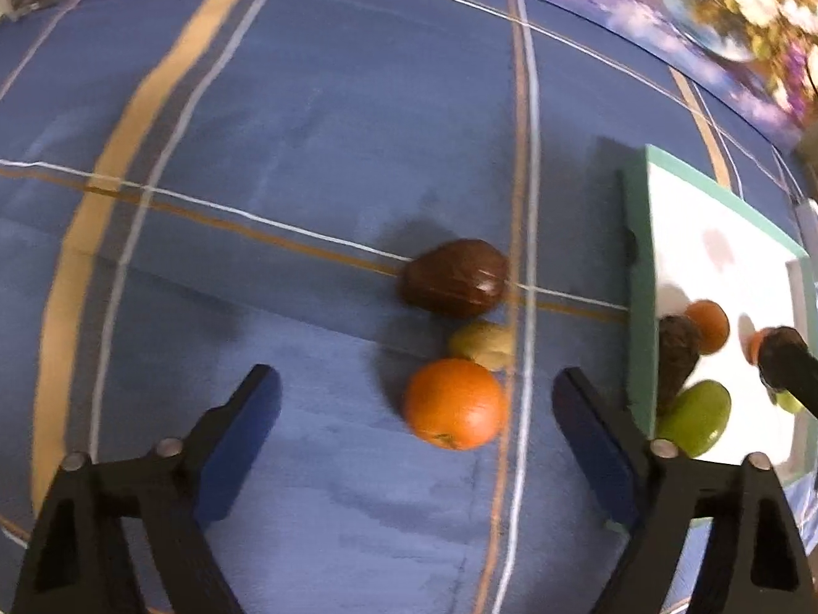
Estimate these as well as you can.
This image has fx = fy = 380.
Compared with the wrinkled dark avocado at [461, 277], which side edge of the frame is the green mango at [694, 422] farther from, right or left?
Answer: left
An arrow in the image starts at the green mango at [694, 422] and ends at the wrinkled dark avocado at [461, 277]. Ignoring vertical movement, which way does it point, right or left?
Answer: left
